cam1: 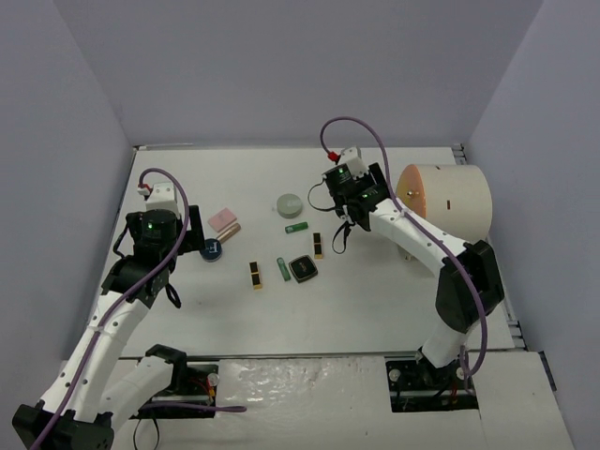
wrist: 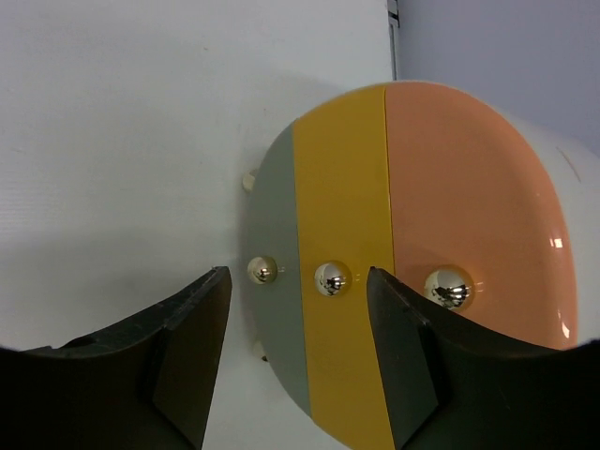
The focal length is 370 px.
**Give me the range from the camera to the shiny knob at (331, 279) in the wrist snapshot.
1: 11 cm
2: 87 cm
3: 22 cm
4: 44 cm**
3

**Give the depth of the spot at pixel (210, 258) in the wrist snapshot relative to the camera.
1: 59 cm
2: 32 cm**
2

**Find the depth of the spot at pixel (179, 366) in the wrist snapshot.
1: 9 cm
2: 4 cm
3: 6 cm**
1

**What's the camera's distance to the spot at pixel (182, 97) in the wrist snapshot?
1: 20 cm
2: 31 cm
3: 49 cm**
2

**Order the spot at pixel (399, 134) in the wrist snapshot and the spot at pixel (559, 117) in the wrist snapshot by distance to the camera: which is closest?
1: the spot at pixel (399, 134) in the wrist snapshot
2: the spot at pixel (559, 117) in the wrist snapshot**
1

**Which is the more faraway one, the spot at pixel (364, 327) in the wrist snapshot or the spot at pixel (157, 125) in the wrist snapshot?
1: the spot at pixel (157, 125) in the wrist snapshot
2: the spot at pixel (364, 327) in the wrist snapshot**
1

